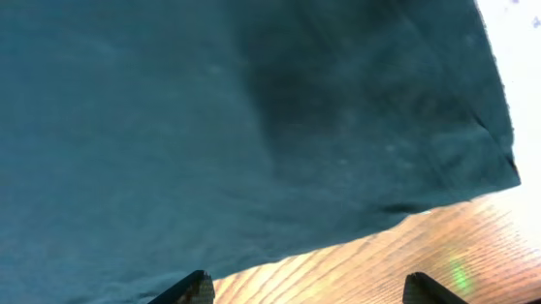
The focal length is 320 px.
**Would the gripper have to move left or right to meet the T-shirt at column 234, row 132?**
left

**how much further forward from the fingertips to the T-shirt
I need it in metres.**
roughly 0.059 meters

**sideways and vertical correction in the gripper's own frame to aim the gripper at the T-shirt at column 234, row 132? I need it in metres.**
0.032 meters to the left, then 0.031 meters up

